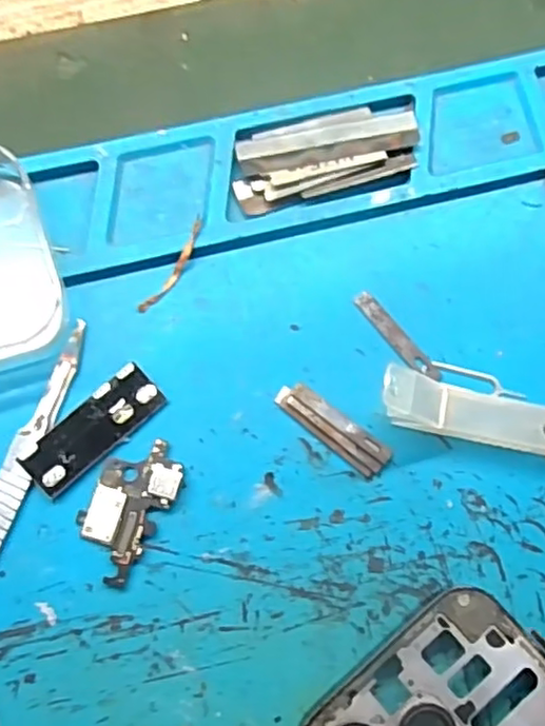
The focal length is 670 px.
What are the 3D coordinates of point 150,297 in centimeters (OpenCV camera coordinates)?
(-3.7, -1.8, 21.0)

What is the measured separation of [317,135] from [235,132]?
26 mm

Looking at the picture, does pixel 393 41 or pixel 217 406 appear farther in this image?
pixel 393 41

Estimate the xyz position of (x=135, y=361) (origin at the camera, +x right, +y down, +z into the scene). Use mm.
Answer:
(-40, 1, 202)

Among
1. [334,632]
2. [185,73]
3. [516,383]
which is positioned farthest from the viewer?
[185,73]

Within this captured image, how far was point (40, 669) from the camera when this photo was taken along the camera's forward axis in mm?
179

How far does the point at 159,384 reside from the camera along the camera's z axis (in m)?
0.202

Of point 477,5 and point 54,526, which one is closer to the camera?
point 54,526

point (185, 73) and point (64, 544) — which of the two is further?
point (185, 73)

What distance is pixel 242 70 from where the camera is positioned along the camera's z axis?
0.238 metres

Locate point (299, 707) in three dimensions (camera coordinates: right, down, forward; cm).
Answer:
(0.8, 9.8, 17.7)

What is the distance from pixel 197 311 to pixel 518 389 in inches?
3.99

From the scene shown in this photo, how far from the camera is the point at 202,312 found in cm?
21.0

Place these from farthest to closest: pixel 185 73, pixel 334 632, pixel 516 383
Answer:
1. pixel 185 73
2. pixel 516 383
3. pixel 334 632

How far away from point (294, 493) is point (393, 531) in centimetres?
3.1

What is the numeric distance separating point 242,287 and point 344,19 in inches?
4.01

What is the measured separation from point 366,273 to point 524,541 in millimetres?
95

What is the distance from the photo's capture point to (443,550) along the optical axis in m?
0.192

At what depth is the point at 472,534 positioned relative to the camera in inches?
7.61

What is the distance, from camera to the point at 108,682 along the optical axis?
0.178 metres

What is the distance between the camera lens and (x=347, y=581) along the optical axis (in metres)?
0.188

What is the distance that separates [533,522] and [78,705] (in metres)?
0.141

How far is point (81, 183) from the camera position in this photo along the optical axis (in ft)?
0.706
